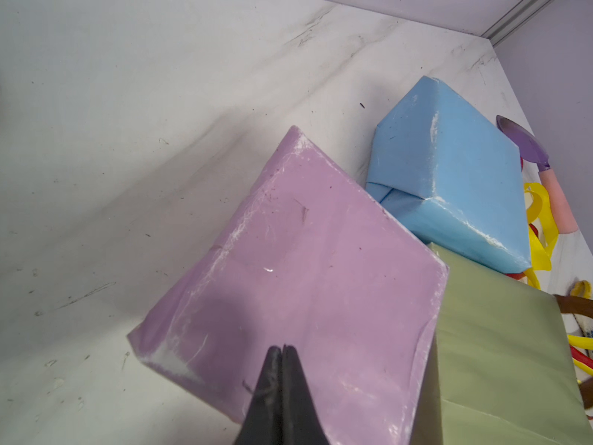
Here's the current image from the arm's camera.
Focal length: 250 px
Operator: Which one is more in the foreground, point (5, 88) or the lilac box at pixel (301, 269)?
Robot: The lilac box at pixel (301, 269) is nearer the lens.
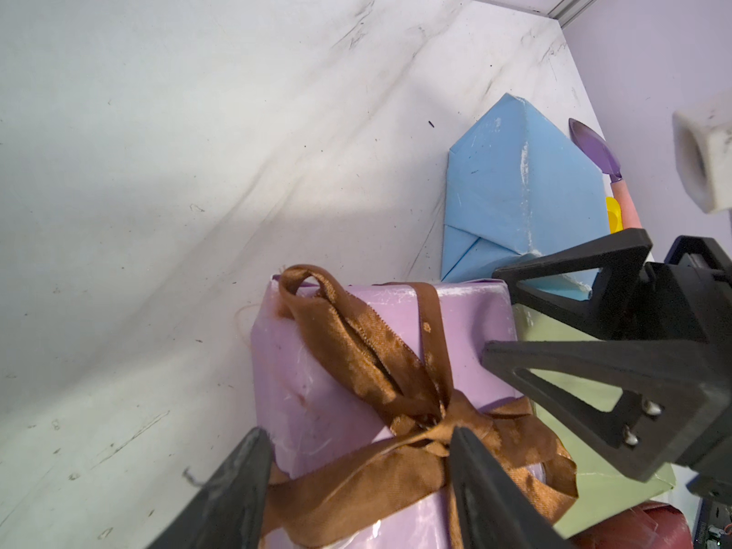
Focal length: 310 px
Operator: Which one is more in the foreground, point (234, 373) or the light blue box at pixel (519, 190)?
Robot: Point (234, 373) is nearer the lens.
